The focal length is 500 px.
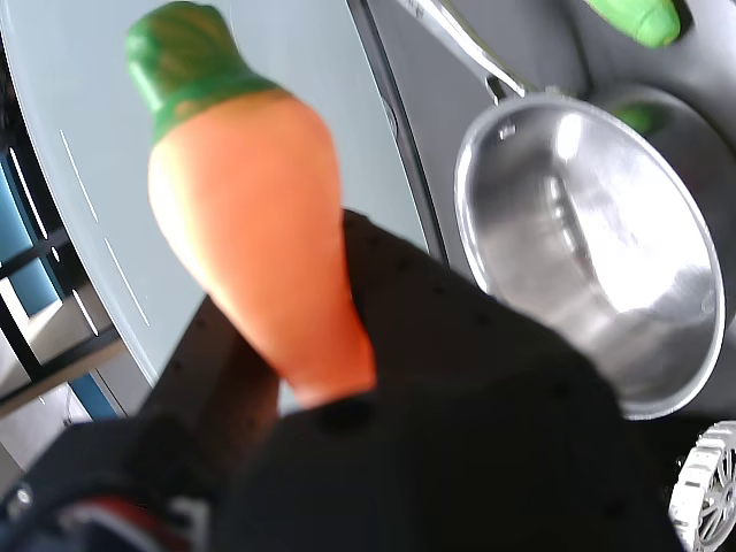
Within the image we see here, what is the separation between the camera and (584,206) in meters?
0.350

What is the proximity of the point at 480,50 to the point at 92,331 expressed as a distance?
3476mm

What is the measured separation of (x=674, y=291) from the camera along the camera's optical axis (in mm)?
303

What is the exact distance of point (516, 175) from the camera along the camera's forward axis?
341mm

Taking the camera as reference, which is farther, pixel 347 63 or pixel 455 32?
pixel 347 63

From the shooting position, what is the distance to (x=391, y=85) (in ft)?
1.608

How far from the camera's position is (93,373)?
9.853ft

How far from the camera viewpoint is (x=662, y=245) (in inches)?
11.79

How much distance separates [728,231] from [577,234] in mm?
185

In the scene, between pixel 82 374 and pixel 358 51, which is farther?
pixel 82 374

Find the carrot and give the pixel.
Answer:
[259, 220]

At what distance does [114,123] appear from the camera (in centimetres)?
39.3

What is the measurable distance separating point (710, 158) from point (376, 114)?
0.377m

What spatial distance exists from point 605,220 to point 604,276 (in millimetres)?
47

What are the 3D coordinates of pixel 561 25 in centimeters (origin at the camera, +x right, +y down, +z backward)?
(14.1, -17.4, -27.7)

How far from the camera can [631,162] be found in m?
0.294

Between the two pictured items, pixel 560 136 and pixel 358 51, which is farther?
pixel 358 51

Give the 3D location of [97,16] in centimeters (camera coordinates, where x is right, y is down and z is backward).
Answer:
(-23.8, -24.2, -34.5)
